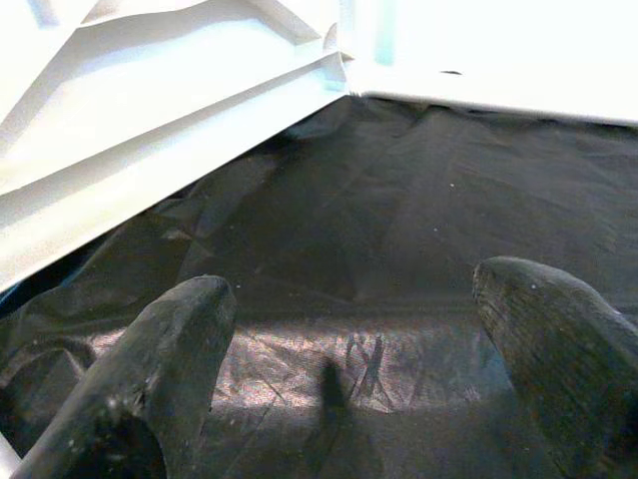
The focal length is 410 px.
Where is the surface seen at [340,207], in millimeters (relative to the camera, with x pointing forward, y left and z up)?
(300, -16, 23)

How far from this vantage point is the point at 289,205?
0.310m

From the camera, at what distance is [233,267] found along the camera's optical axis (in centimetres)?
24.9

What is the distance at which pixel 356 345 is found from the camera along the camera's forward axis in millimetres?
190

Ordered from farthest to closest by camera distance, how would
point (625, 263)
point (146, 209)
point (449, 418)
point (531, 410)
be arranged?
point (146, 209) → point (625, 263) → point (449, 418) → point (531, 410)

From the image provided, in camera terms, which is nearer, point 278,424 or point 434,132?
point 278,424

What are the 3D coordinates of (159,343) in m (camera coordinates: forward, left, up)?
(0.067, 0.026, -0.017)

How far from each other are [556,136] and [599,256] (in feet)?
0.692

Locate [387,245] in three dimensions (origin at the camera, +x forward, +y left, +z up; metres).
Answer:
(0.254, -0.043, -0.003)

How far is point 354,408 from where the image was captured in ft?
0.546

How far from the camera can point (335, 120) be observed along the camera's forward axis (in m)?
0.458

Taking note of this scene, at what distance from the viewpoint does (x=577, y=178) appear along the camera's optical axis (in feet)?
1.048

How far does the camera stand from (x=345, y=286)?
225mm

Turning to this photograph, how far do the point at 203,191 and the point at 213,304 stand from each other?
0.266 metres

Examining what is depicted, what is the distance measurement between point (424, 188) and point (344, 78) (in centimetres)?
19.5

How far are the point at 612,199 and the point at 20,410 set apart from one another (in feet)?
1.213

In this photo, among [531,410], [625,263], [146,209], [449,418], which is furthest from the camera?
[146,209]

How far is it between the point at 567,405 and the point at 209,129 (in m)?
0.313

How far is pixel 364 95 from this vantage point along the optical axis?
48.7cm

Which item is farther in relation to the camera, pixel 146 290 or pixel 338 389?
pixel 146 290

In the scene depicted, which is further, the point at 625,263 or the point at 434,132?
the point at 434,132

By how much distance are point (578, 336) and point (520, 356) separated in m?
0.016

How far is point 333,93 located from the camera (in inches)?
17.22
